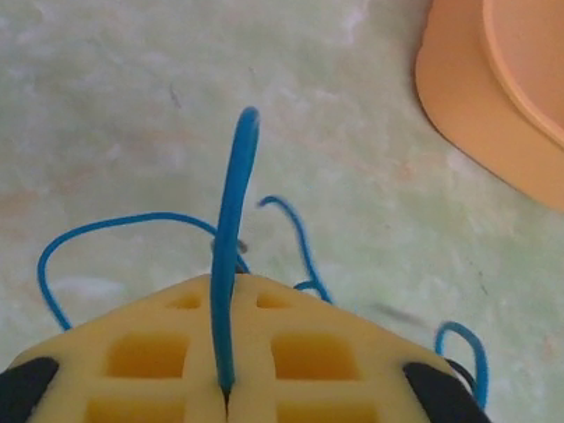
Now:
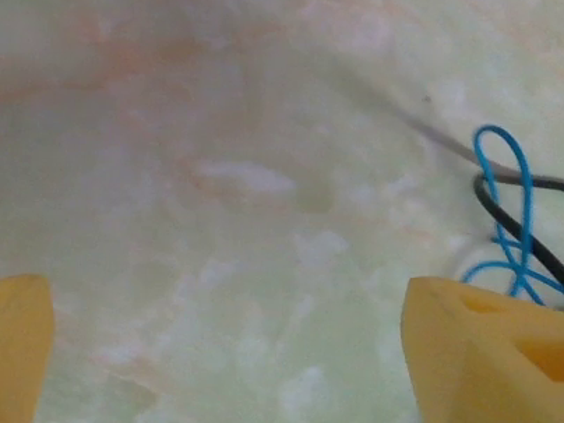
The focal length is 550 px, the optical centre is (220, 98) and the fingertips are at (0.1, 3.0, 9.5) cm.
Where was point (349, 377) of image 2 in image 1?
out of view
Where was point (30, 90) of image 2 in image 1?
out of view
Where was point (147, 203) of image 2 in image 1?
out of view
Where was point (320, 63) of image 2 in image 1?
[129, 189]
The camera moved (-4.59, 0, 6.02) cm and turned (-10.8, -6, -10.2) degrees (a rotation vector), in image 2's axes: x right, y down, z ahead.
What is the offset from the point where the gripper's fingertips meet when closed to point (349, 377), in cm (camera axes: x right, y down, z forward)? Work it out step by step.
In image 1: out of view, so can't triangulate
Depth: about 16.1 cm
Right of the camera = (x - centre x) * depth / focal length = (349 - 220) * 16.1 / 550 = 3.8 cm
Down from the camera = (y - centre y) * depth / focal length = (377 - 98) * 16.1 / 550 = 8.2 cm
Offset = (right, down, depth) - fingertips = (3.8, 8.2, 16.1) - (0.1, 3.0, 9.5) = (3.7, 5.2, 6.6) cm
Between the fingers? no
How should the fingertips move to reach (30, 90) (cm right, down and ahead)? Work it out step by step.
In image 1: out of view, so can't triangulate
Depth: about 13.5 cm
Right of the camera = (x - centre x) * depth / focal length = (30 - 220) * 13.5 / 550 = -4.7 cm
Down from the camera = (y - centre y) * depth / focal length = (90 - 98) * 13.5 / 550 = -0.2 cm
Offset = (right, down, depth) - fingertips = (-4.7, -0.2, 13.5) - (0.1, 3.0, 9.5) = (-4.8, -3.2, 4.0) cm
Between the fingers? no
